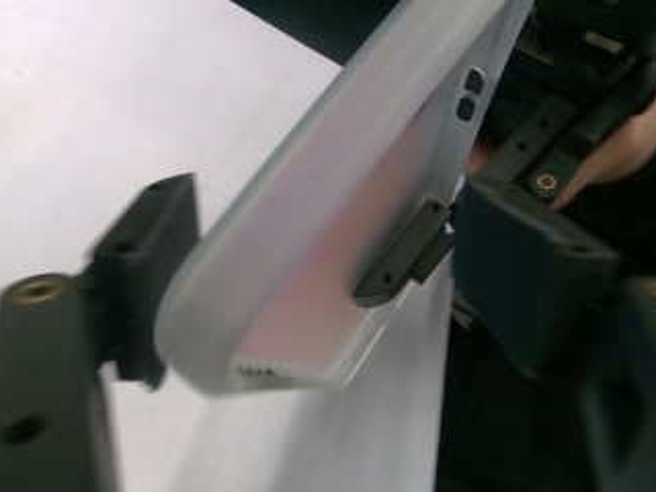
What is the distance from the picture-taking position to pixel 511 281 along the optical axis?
0.091m

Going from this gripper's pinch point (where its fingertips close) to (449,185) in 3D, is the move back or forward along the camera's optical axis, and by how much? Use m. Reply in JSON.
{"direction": "forward", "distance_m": 0.053}

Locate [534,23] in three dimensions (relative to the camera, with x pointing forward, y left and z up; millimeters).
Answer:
(159, -71, 77)

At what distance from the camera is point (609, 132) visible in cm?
14.9

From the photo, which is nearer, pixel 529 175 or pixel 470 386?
pixel 529 175

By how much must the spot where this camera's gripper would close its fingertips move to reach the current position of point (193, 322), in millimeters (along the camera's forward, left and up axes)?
(-37, 20, -17)

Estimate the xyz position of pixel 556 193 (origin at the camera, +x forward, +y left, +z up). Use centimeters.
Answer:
(14.3, -7.1, 1.6)

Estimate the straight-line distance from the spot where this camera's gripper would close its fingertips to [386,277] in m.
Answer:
0.046

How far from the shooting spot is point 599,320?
0.080m

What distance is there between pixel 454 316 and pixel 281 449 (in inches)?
6.71

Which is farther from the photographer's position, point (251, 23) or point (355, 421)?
point (251, 23)

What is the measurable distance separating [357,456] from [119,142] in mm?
244

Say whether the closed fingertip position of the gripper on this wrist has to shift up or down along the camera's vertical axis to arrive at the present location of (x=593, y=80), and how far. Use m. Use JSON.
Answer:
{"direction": "up", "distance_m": 0.048}

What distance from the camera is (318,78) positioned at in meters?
0.440

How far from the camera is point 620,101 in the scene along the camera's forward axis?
0.485ft

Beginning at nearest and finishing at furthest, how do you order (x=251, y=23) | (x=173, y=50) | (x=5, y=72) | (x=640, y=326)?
(x=640, y=326), (x=5, y=72), (x=173, y=50), (x=251, y=23)

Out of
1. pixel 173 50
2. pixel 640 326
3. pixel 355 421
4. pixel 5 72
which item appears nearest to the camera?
pixel 640 326

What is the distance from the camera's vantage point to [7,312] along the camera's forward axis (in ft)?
0.225

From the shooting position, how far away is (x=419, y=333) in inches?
12.31

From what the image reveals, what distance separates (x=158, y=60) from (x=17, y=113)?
4.85 inches

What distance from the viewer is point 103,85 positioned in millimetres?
309

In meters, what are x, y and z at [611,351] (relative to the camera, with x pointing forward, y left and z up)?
(0.076, -0.047, -0.018)

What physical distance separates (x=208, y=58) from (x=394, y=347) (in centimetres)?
28.6

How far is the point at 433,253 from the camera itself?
0.150m

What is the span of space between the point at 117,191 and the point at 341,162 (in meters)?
0.227

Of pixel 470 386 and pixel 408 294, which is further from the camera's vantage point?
pixel 408 294

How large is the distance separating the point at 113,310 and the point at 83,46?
12.84 inches
